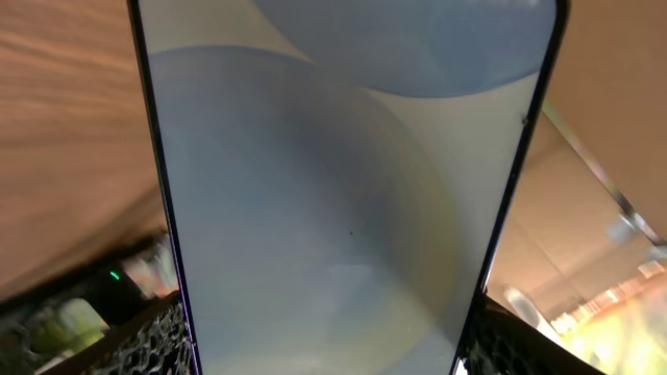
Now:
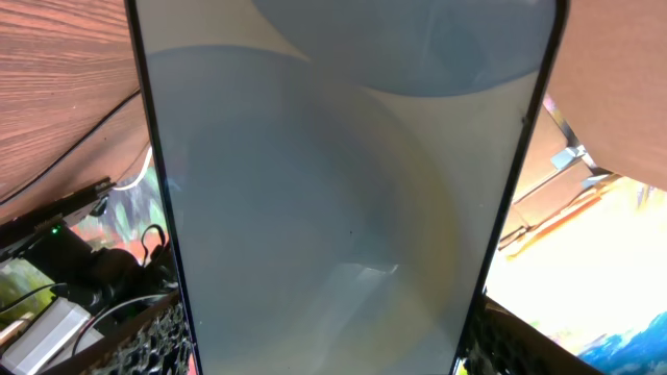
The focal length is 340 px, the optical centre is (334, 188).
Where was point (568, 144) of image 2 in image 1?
[622, 212]
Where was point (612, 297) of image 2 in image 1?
out of view
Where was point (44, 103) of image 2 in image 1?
[129, 166]
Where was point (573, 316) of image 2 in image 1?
out of view
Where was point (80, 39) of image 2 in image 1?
hidden
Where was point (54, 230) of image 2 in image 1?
[113, 275]
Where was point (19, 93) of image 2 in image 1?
[114, 159]
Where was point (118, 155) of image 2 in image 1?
hidden
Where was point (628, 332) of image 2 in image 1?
out of view
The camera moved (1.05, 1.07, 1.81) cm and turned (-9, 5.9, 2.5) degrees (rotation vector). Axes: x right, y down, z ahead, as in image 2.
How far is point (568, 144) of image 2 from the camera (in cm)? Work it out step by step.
Same point in image 1: (622, 212)
Lens distortion: small
Without the rotation = (622, 212) rotated by (9, -5.9, -2.5) degrees = (567, 148)
Parallax in y = 148 - 144 = 4 px, too small to triangulate
Depth ~ 93.4 cm
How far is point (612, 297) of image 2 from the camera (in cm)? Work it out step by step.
Same point in image 1: out of view, so can't triangulate
Depth ~ 106.5 cm
